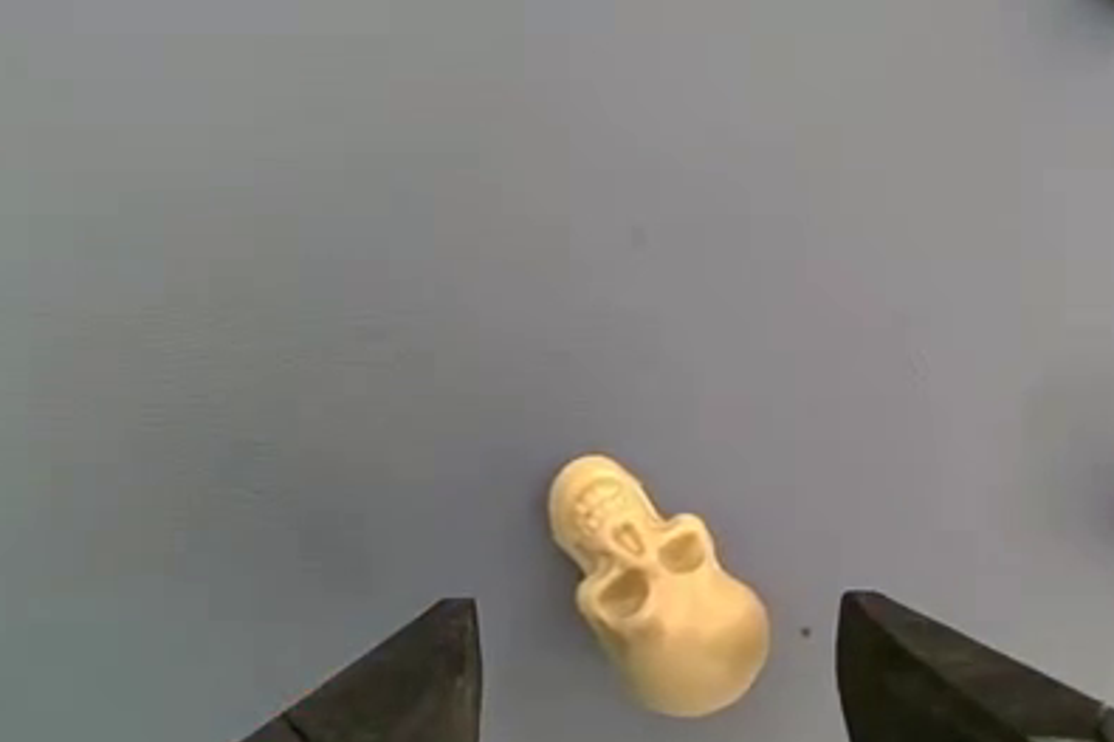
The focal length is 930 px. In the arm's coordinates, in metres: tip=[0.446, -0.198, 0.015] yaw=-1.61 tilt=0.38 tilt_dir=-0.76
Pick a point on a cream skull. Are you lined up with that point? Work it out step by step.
Cream skull: pixel (678, 619)
Spot straight below the gripper: (653, 650)
Offset right in the picture: about 0.002 m
Offset up in the picture: about 0.005 m
Picture right, in the arm's axes = (cos(yaw), sin(yaw)) = (cos(-1.61), sin(-1.61)) = (-0.039, -0.999)
Picture up, in the arm's axes = (-sin(yaw), cos(yaw)) = (0.999, -0.039)
Move = offset right * picture right + offset up * picture up = 0.002 * (-0.039, -0.999) + 0.005 * (0.999, -0.039) = (0.005, -0.002) m
Goal = tip + move = (0.446, -0.198) + (0.005, -0.002) = (0.451, -0.200) m
Length of the move = sqrt(0.005^2 + (-0.002)^2) = 0.005 m
Lined up (within 0.02 m)? 0.005 < 0.02, so yes
